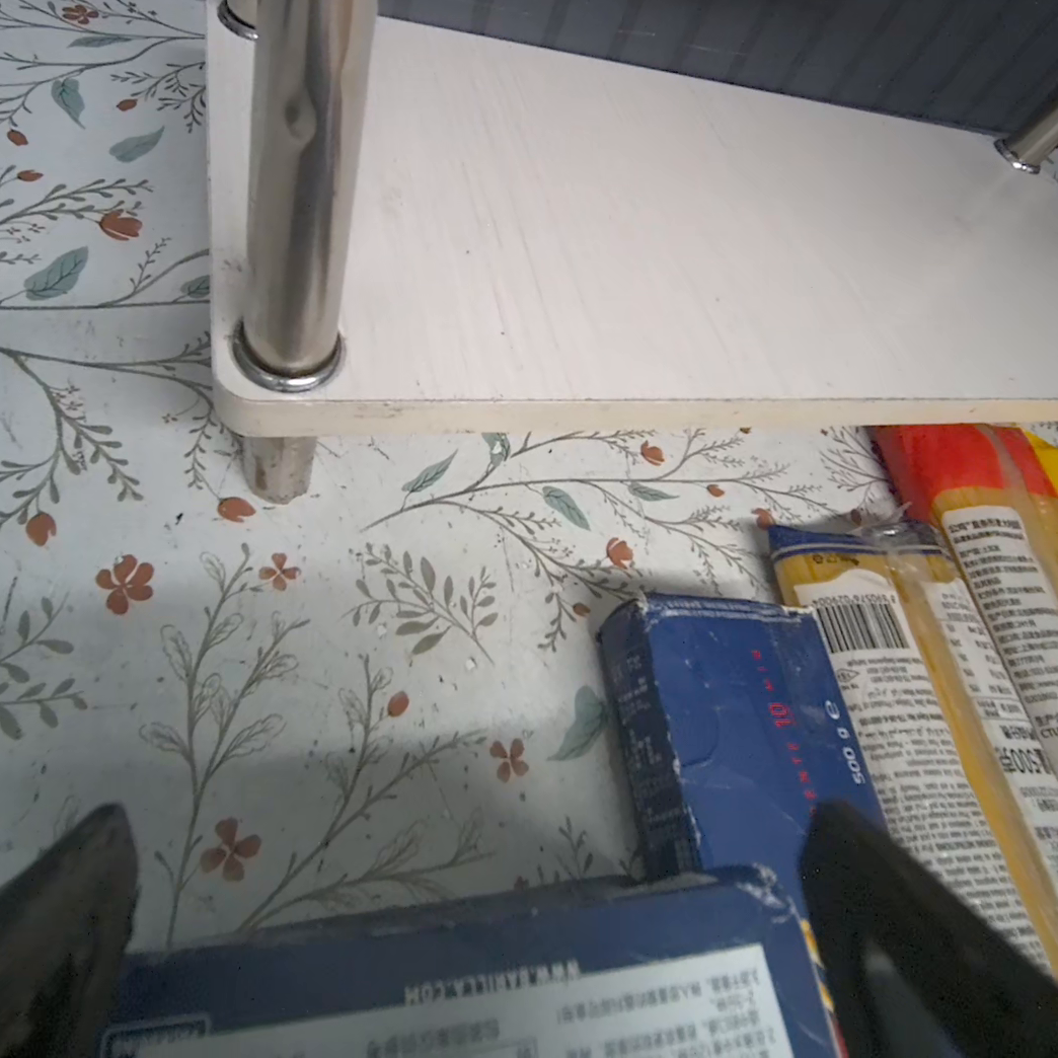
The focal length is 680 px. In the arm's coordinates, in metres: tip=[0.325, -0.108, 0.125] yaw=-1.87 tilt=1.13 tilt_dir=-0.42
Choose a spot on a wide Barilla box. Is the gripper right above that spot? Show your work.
Wide Barilla box: pixel (444, 990)
Where the gripper would land: (354, 920)
Gap right in the image ≈ 0.007 m
Gap up in the image ≈ -0.015 m
Image right, in the arm's axes = (cos(yaw), sin(yaw)) = (cos(-1.87), sin(-1.87)) = (-0.295, -0.956)
Image up, in the arm's axes = (-sin(yaw), cos(yaw)) = (0.956, -0.295)
Move = gap right × image right + gap up × image up = 0.007 × (-0.295, -0.956) + (-0.015) × (0.956, -0.295) = (-0.016, -0.002) m
Goal = tip + move = (0.325, -0.108) + (-0.016, -0.002) = (0.309, -0.110) m
Length of the move = √((-0.016)² + (-0.002)²) = 0.016 m
Lined up (within 0.02 m)? 0.016 < 0.02, so yes
